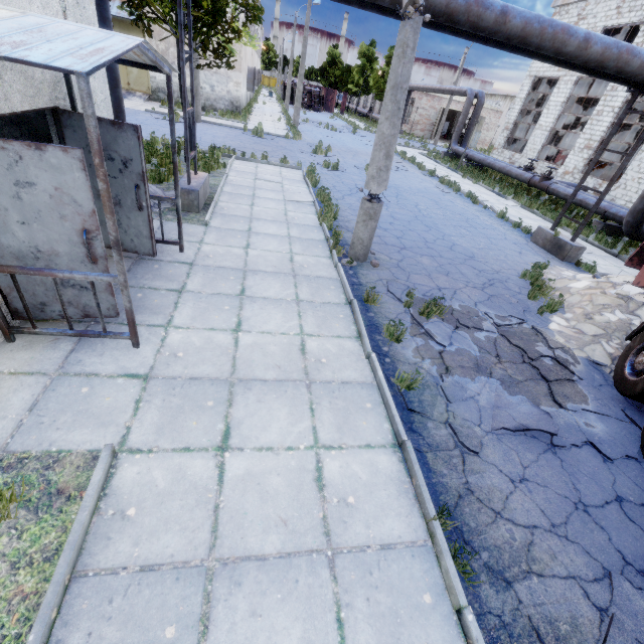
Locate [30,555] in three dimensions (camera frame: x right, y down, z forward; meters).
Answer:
(-2.22, 1.78, 2.45)

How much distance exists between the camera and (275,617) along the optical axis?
2.43m

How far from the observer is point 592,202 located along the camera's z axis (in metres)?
15.9

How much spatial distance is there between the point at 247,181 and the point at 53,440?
1053 cm

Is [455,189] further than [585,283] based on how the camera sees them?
Yes

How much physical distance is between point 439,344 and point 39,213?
5793mm

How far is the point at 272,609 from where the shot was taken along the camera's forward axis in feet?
8.08

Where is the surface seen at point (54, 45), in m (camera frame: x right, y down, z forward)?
(-2.28, -2.36, 2.75)

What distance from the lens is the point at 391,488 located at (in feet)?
11.2

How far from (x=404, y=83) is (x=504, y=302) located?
5.07m

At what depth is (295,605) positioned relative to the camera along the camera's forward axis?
251 cm

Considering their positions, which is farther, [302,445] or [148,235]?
[148,235]

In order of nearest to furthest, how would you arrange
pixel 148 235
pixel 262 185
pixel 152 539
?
pixel 152 539 < pixel 148 235 < pixel 262 185

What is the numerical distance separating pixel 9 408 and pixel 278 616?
333 centimetres

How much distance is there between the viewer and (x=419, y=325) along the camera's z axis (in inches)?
239

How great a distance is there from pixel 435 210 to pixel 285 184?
6212mm

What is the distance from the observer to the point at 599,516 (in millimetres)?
3592

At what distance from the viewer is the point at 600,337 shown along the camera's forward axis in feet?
21.6

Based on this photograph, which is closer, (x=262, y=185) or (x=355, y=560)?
(x=355, y=560)

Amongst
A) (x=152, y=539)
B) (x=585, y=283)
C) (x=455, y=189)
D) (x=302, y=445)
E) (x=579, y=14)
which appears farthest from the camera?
(x=579, y=14)

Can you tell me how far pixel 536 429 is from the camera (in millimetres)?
4277

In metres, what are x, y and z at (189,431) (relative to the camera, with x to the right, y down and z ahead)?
(-1.44, 1.19, 3.50)

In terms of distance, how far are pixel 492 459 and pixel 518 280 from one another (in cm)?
656
